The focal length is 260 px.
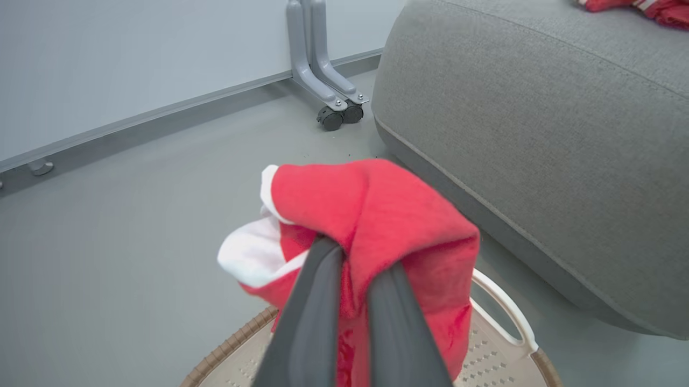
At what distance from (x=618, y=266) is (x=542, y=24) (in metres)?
0.286

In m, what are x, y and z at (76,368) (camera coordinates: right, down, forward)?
(-0.345, 0.236, 0.308)

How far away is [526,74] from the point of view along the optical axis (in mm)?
291

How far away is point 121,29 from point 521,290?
0.802 meters

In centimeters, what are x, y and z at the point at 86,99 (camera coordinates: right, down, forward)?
(-46.7, -15.4, 45.0)

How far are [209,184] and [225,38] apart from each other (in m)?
0.311

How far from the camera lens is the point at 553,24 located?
282mm

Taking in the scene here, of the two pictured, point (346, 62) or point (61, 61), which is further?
point (346, 62)

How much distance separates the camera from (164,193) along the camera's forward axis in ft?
1.625

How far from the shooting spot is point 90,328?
340mm

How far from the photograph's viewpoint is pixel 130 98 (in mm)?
497

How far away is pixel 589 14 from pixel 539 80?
9.8 centimetres

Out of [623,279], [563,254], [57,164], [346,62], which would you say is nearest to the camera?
[623,279]

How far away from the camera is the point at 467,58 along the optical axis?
13.09 inches

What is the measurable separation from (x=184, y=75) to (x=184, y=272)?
39.8cm

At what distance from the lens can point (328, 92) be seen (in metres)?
0.646

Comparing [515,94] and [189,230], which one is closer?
[515,94]

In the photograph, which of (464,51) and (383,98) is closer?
(464,51)

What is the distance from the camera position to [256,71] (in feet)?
2.091

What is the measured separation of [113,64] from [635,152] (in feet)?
2.442

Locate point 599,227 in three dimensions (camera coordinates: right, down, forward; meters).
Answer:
(0.281, 0.047, 0.281)

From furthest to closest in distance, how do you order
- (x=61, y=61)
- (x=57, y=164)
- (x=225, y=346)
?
1. (x=57, y=164)
2. (x=61, y=61)
3. (x=225, y=346)

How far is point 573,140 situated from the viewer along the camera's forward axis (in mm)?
272
